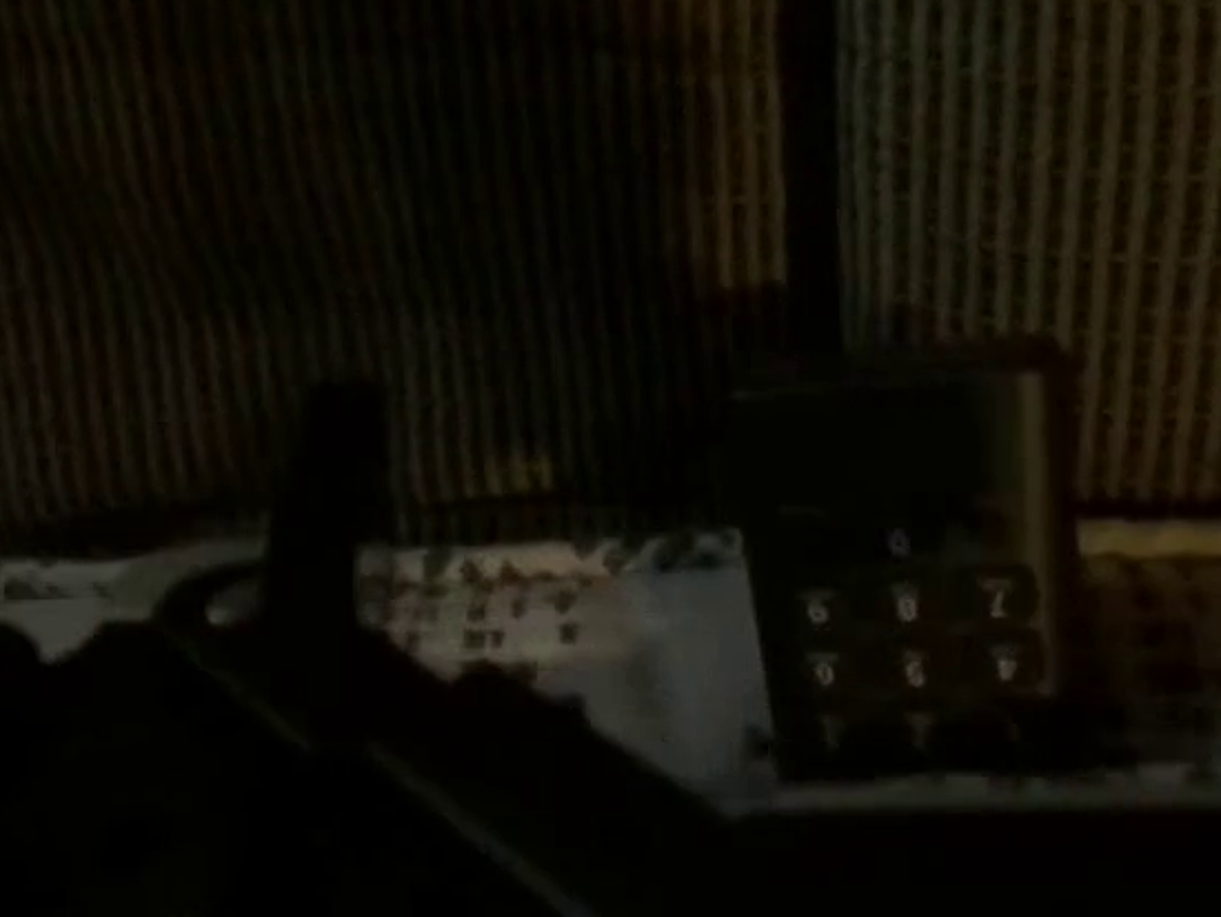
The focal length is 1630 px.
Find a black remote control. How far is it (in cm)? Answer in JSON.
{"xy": [900, 462], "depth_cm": 23.4}
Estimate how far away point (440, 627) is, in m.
0.291
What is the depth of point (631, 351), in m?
0.308
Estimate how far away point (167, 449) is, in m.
0.337
